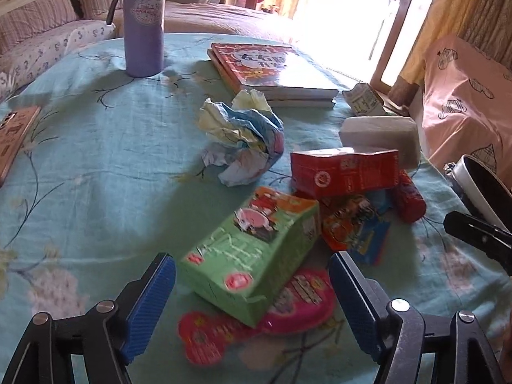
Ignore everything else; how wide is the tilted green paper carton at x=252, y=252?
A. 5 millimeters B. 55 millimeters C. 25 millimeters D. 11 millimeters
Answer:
B
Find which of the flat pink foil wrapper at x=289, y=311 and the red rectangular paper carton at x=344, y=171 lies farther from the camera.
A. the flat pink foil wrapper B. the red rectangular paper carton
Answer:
B
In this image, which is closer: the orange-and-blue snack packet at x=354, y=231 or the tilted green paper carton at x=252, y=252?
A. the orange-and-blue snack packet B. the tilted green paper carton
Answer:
B
